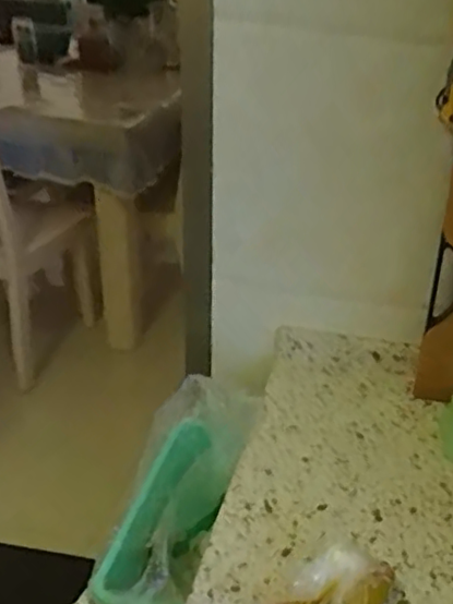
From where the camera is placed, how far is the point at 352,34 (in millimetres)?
815

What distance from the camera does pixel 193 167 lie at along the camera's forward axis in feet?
2.778

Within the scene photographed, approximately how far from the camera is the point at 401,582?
22.26 inches

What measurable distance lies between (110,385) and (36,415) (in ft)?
0.863

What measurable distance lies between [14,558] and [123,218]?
48.46 inches

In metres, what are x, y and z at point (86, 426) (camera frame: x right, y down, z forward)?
(-0.472, 0.434, 2.376)

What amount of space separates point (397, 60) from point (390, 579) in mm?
549

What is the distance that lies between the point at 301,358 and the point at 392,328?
4.90 inches

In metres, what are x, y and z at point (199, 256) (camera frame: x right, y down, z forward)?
(-0.032, -0.055, 0.903)

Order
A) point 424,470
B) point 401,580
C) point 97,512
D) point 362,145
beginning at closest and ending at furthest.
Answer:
point 401,580, point 424,470, point 362,145, point 97,512

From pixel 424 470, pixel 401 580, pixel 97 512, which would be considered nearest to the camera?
pixel 401 580

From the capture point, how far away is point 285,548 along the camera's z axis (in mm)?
604

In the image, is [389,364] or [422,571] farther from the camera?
[389,364]

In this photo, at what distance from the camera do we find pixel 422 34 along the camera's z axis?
729 millimetres

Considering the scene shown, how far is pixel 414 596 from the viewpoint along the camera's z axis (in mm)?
554

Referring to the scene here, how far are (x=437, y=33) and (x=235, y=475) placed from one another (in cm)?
49.5

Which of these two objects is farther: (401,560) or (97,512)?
(97,512)

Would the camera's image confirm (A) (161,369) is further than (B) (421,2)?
Yes

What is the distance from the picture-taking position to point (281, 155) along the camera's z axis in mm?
912

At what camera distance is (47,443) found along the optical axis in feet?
7.705

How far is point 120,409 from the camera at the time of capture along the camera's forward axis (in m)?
2.388

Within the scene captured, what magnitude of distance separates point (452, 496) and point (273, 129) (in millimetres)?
512

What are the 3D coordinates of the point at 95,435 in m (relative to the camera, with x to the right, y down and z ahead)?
(-0.443, 0.464, 2.372)
